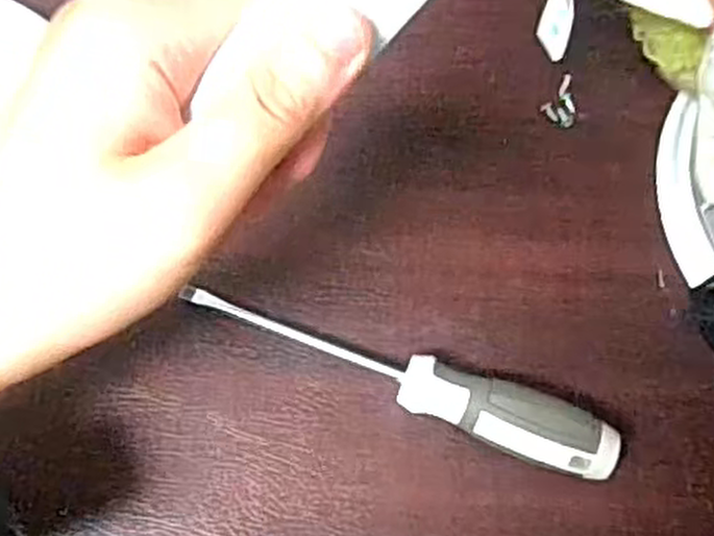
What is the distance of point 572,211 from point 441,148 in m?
0.07

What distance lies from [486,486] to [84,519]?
0.530ft

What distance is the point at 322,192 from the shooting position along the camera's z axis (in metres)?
0.38

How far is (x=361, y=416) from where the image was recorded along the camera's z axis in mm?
346

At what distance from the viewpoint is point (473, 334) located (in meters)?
0.37

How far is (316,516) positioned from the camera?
1.082 feet

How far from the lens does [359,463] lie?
33.9cm

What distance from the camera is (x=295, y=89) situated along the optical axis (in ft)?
0.57

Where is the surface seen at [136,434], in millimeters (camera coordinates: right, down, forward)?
(-90, 67, 331)

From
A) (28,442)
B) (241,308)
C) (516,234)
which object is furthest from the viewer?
(516,234)

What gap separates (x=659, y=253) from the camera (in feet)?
1.27

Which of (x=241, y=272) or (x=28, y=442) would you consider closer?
(x=28, y=442)

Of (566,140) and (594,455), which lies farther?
(566,140)

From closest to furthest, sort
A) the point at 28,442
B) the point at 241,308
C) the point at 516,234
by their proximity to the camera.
the point at 28,442 → the point at 241,308 → the point at 516,234

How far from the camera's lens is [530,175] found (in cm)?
40.0

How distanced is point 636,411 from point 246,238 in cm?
18.3

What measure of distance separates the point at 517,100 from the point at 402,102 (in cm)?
5.6

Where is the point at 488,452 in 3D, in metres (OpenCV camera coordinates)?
(0.054, 0.076, 0.346)

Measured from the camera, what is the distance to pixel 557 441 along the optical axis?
327 mm

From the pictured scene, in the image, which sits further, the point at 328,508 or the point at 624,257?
the point at 624,257

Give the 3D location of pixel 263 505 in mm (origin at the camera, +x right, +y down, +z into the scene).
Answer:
(-38, 95, 330)

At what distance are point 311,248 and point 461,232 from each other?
0.232ft

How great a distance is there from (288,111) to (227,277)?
190mm
